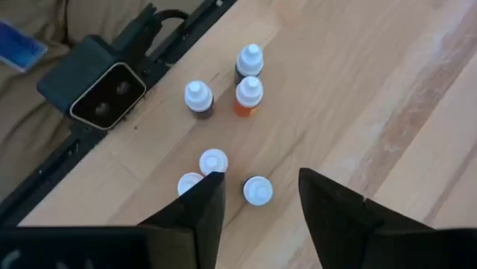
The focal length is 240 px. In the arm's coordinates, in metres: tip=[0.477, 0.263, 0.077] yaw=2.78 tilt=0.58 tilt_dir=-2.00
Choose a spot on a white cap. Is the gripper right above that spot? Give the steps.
White cap: pixel (257, 187)
Going straight down, the gripper lands at: (255, 179)
Error right in the picture ~ 0.001 m
Error up in the picture ~ -0.004 m
Picture right, in the arm's axes = (cos(yaw), sin(yaw)) = (cos(2.78), sin(2.78)) = (-0.935, 0.354)
Picture up, in the arm's axes = (-sin(yaw), cos(yaw)) = (-0.354, -0.935)
Move = error right * picture right + error up * picture up = 0.001 * (-0.935, 0.354) + (-0.004) * (-0.354, -0.935) = (0.000, 0.004) m
New position = tip + move = (0.477, 0.263) + (0.000, 0.004) = (0.477, 0.267) m
Length of the move = sqrt(0.000**2 + 0.004**2) = 0.004 m
Lined up (within 0.02 m)? 0.004 < 0.02, so yes
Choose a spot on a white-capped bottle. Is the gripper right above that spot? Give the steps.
White-capped bottle: pixel (249, 66)
Going straight down, the gripper lands at: (255, 179)
Error right in the picture ~ -0.004 m
Error up in the picture ~ 0.070 m
Picture right, in the arm's axes = (cos(yaw), sin(yaw)) = (cos(2.78), sin(2.78)) = (-0.935, 0.354)
Picture up, in the arm's axes = (-sin(yaw), cos(yaw)) = (-0.354, -0.935)
Move = error right * picture right + error up * picture up = -0.004 * (-0.935, 0.354) + 0.070 * (-0.354, -0.935) = (-0.021, -0.067) m
New position = tip + move = (0.477, 0.263) + (-0.021, -0.067) = (0.456, 0.196) m
Length of the move = sqrt((-0.021)**2 + (-0.067)**2) = 0.070 m
Lined up (within 0.02 m)? 0.070 >= 0.02, so no
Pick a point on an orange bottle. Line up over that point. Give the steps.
Orange bottle: pixel (249, 93)
Going straight down, the gripper lands at: (255, 179)
Error right in the picture ~ -0.004 m
Error up in the picture ~ 0.052 m
Picture right, in the arm's axes = (cos(yaw), sin(yaw)) = (cos(2.78), sin(2.78)) = (-0.935, 0.354)
Picture up, in the arm's axes = (-sin(yaw), cos(yaw)) = (-0.354, -0.935)
Move = error right * picture right + error up * picture up = -0.004 * (-0.935, 0.354) + 0.052 * (-0.354, -0.935) = (-0.015, -0.050) m
New position = tip + move = (0.477, 0.263) + (-0.015, -0.050) = (0.462, 0.213) m
Length of the move = sqrt((-0.015)**2 + (-0.050)**2) = 0.052 m
Lined up before moving (within 0.02 m)? 0.052 >= 0.02, so no
